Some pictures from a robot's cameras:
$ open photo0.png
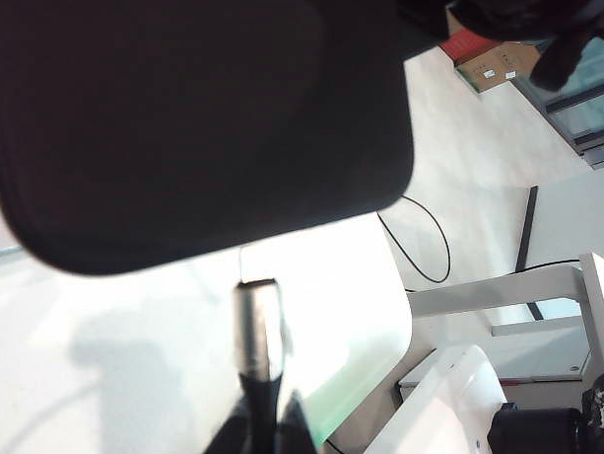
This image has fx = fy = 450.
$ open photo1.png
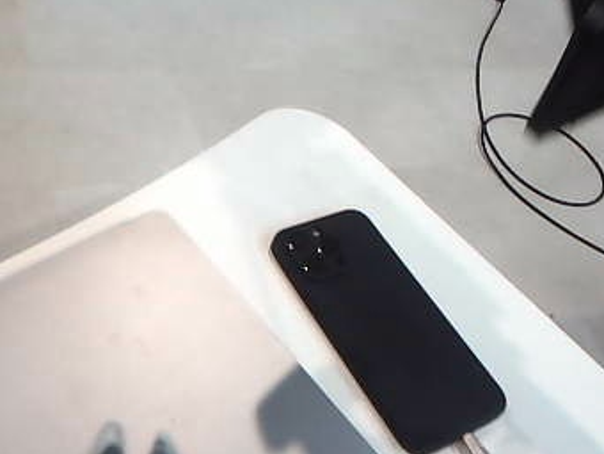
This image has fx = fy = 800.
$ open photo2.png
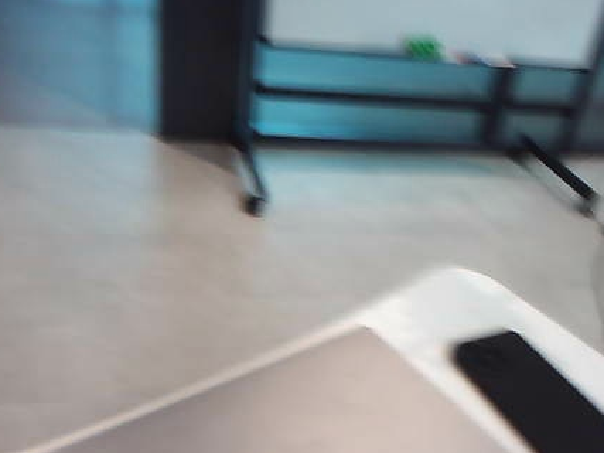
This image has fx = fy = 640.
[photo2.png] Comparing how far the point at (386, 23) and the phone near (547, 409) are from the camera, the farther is the point at (386, 23).
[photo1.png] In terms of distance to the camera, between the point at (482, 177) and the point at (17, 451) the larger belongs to the point at (482, 177).
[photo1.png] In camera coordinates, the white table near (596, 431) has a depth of 0.53 m.
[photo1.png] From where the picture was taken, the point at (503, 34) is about 2.15 m away.
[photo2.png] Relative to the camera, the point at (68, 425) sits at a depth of 1.26 m.
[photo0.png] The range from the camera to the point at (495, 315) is 2.18 m.
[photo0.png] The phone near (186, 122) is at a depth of 0.07 m.
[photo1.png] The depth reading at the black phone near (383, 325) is 0.51 m.
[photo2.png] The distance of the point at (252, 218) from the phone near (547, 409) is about 1.56 m.
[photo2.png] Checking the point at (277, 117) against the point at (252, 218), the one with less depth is the point at (252, 218).
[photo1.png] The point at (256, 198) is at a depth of 0.56 m.
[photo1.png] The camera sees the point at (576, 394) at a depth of 0.55 m.
